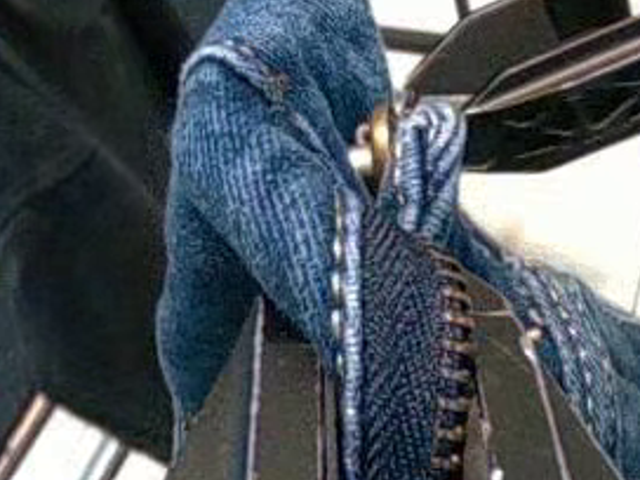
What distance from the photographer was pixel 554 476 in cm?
7.4

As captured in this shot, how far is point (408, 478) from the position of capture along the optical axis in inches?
3.07

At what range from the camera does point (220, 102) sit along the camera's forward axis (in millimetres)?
102

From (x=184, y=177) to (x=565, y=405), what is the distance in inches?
1.80

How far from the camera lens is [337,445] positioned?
0.078m

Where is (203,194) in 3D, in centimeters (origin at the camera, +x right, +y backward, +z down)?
(-1.2, -9.8, -0.5)

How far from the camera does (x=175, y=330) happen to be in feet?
0.386

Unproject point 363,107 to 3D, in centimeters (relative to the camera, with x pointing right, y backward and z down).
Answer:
(0.5, -11.8, -1.6)

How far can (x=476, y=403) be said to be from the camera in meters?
0.081

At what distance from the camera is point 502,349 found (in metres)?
0.086

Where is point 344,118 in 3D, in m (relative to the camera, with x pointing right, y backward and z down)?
(0.003, -0.115, -0.015)

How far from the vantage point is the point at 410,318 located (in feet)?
0.273

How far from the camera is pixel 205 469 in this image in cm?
7.5
